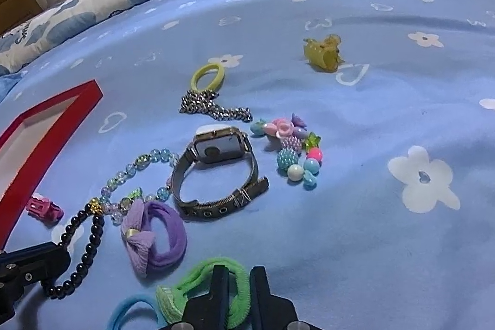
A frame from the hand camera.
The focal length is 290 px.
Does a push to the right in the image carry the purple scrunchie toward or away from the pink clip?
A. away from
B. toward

A

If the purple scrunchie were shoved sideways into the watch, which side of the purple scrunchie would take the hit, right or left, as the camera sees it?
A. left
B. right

B

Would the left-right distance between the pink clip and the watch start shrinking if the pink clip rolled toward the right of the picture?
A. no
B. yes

B

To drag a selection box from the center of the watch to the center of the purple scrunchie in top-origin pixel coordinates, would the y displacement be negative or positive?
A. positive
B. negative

A

